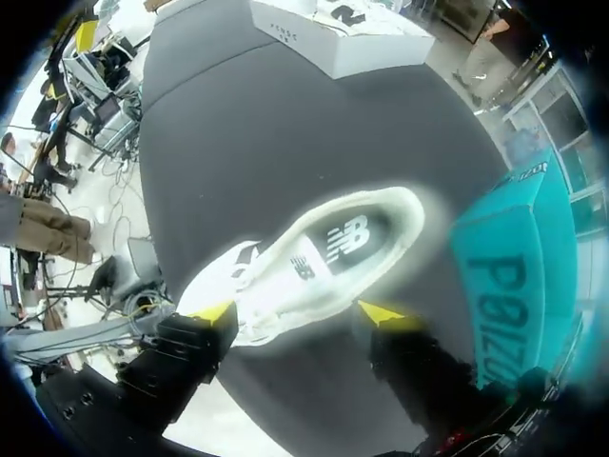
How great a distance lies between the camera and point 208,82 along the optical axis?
303 millimetres

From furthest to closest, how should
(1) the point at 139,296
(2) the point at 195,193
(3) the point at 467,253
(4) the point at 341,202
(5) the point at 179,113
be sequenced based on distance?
(1) the point at 139,296, (5) the point at 179,113, (2) the point at 195,193, (3) the point at 467,253, (4) the point at 341,202

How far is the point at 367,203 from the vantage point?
0.17 m

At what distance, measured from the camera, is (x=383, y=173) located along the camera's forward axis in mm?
255

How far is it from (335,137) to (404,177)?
0.12 metres

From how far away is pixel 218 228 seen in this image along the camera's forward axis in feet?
0.84

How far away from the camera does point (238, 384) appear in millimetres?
223

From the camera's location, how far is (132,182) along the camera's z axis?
1126mm

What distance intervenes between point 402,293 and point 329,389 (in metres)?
0.17

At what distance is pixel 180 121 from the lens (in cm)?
29.0

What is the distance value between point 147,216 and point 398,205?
0.35 m

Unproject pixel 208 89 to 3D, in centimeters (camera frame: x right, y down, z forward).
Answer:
(-17.9, -28.3, 29.9)

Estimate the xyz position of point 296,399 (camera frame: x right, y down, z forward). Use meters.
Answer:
(-0.003, 0.246, 0.217)

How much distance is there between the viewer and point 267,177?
0.26m

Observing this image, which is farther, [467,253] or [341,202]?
[467,253]

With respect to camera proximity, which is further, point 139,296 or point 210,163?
point 139,296

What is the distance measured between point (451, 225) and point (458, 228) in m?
0.03

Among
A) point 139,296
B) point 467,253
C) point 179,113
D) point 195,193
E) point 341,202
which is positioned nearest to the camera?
point 341,202

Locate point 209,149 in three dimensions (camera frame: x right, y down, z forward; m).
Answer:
(-0.139, -0.127, 0.275)

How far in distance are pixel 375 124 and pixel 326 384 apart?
0.39 m

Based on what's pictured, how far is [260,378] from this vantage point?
0.22m

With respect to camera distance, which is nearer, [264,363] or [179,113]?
[264,363]

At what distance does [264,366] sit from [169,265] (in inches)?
7.79
